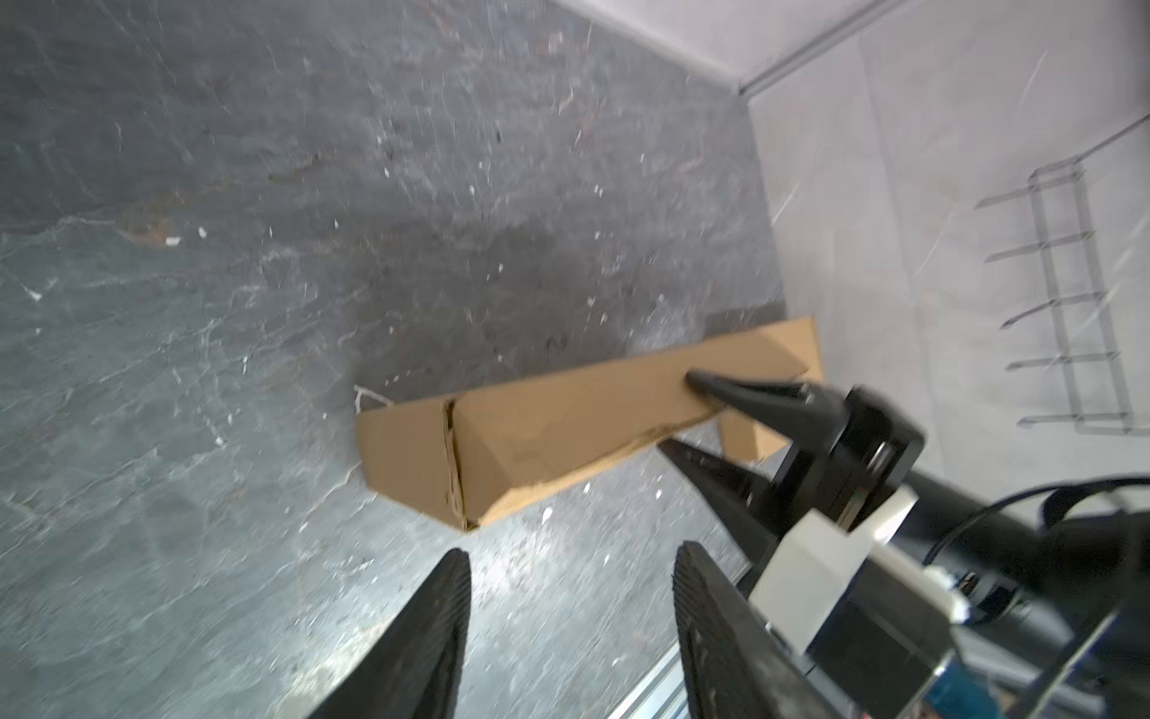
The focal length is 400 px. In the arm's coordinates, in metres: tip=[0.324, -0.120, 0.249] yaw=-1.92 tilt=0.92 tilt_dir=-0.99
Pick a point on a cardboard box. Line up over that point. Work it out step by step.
Cardboard box: pixel (477, 453)
Where the gripper would land: (571, 573)
Offset right in the image ~ 0.006 m (measured in the arm's xy plane; from this camera angle, the point appears left of the landing spot)
Offset up in the image ~ 0.024 m
Image right, in the arm's axes = (cos(yaw), sin(yaw)) = (cos(-1.92), sin(-1.92)) = (-0.342, -0.940)
Image up, in the arm's axes = (-sin(yaw), cos(yaw)) = (0.940, -0.342)
Move = offset right * image right + offset up * image up = 0.006 * (-0.342, -0.940) + 0.024 * (0.940, -0.342) = (0.021, -0.014) m
New position = tip + move = (0.324, -0.120) + (0.021, -0.014) = (0.345, -0.134) m
Length of the move = sqrt(0.021**2 + (-0.014)**2) = 0.025 m
Lined up already (within 0.02 m)? 0.025 >= 0.02, so no
